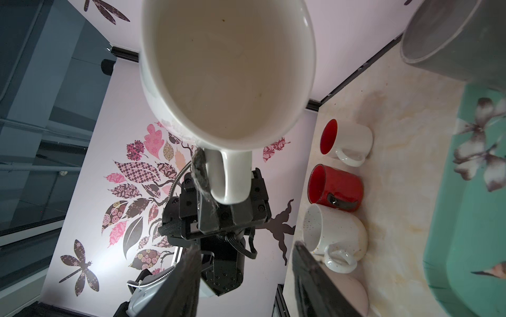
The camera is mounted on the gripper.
Without any mirroring error, which side of the gripper does the handle at (334,262) show up on in the camera image, left or right? Return JSON.
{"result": "right"}

Suppose you stand behind the camera facing the same way. Which shoulder, left or right, is the mug at (346,138) farther from? Return JSON.
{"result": "left"}

